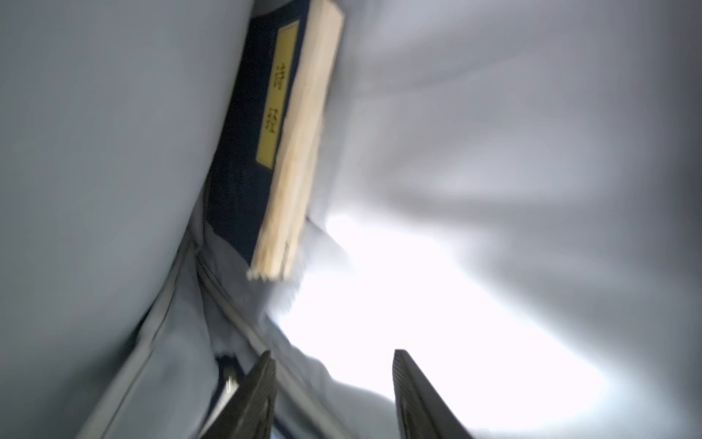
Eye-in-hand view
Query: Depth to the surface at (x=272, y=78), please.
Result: 6.6 in
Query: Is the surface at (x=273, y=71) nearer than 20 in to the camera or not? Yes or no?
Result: yes
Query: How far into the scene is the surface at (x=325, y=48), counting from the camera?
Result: 5.5 in
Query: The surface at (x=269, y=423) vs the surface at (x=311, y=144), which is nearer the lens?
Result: the surface at (x=269, y=423)
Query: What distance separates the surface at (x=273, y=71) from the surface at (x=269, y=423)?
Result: 7.1 in
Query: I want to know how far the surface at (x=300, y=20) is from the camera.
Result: 5.6 in
